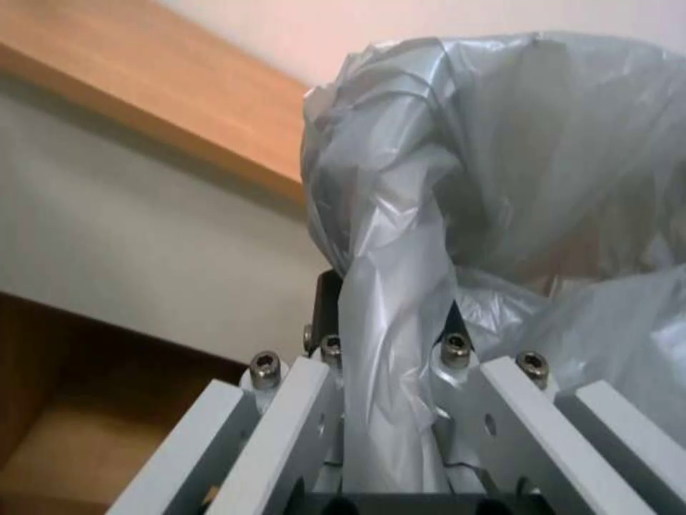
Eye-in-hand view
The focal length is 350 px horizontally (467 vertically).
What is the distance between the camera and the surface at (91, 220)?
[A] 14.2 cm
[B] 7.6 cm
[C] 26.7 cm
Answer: C
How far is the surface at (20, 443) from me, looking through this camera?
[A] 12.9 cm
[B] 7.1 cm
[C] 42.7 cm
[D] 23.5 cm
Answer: C
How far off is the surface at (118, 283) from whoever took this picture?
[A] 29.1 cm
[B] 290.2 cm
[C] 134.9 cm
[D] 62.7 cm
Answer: A
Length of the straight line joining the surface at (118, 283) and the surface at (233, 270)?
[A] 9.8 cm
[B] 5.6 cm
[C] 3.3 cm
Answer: A
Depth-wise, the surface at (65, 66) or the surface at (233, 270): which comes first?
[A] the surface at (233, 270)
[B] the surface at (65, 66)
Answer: B
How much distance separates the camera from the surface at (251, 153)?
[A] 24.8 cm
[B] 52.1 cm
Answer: A
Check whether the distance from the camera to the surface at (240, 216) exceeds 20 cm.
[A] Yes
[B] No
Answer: A
